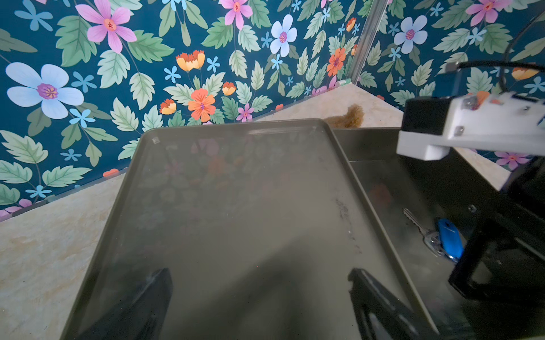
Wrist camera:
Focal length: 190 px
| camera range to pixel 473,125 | 12.8 cm |
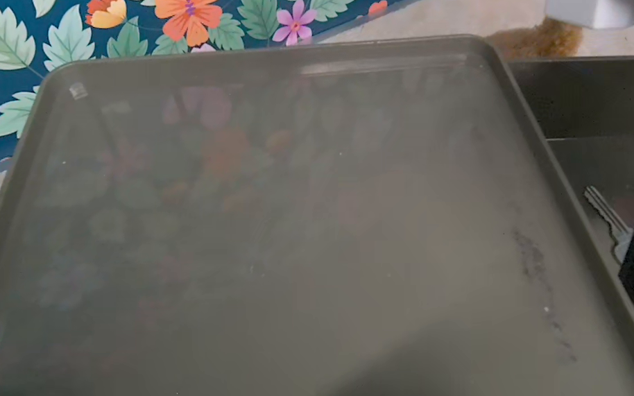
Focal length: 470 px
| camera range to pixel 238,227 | 16.0 cm |
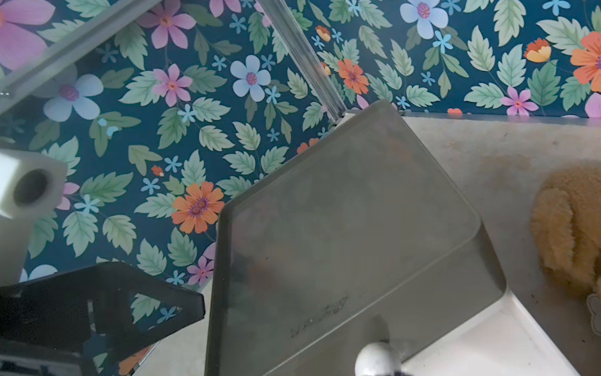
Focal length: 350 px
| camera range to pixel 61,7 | 63.9 cm |
